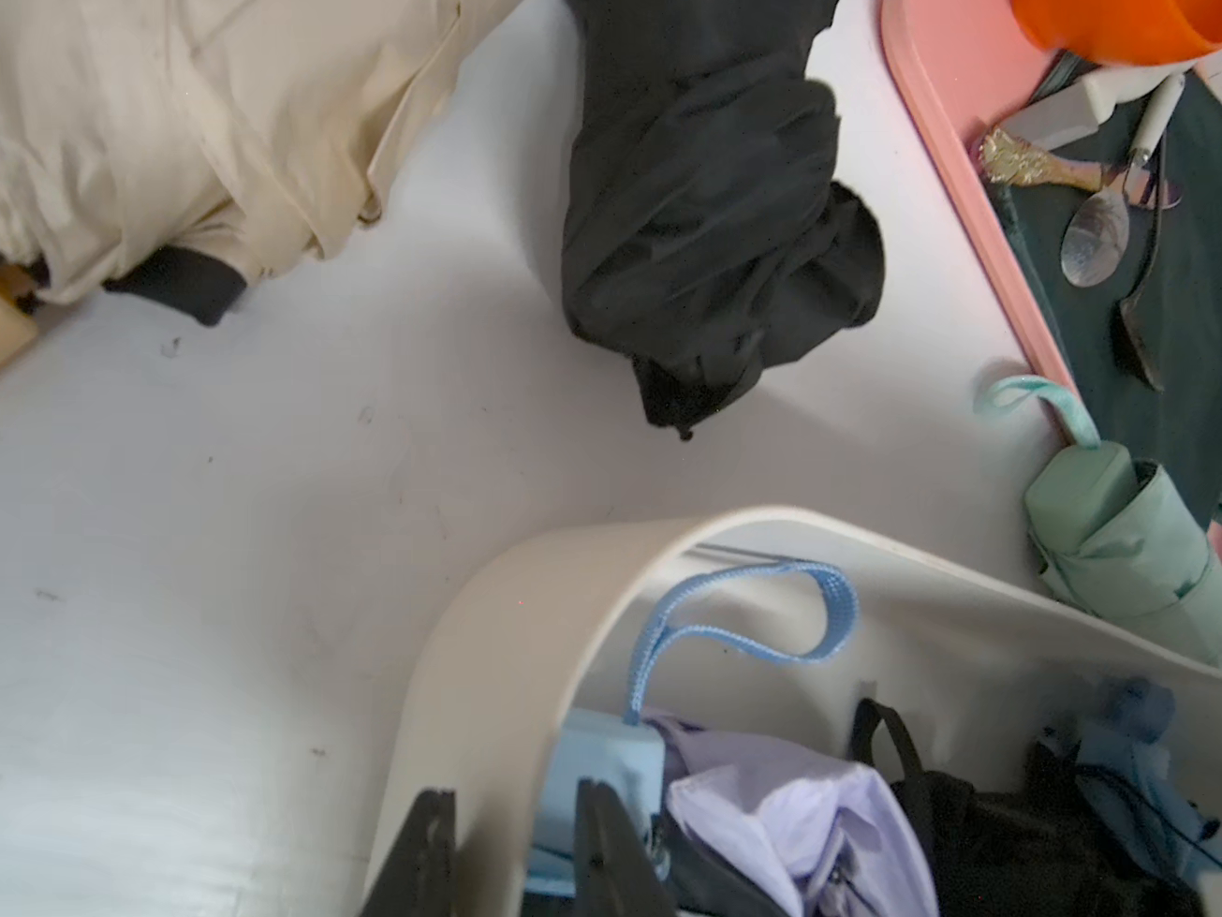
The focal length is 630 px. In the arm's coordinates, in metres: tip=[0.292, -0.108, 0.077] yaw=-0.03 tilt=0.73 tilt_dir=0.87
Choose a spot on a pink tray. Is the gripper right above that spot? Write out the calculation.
Pink tray: at (964, 63)
Going straight down, the gripper lands at: (400, 709)
Error right in the picture ≈ 0.258 m
Error up in the picture ≈ 0.229 m
Picture right, in the arm's axes = (cos(yaw), sin(yaw)) = (cos(-0.03), sin(-0.03)) = (1.000, -0.030)
Picture up, in the arm's axes = (-sin(yaw), cos(yaw)) = (0.030, 1.000)
Move = error right × picture right + error up × picture up = 0.258 × (1.000, -0.030) + 0.229 × (0.030, 1.000) = (0.265, 0.221) m
Goal = tip + move = (0.292, -0.108) + (0.265, 0.221) = (0.557, 0.113) m
Distance to move = √(0.265² + 0.221²) = 0.345 m
Lined up (within 0.02 m)? 0.345 ≥ 0.02, so no
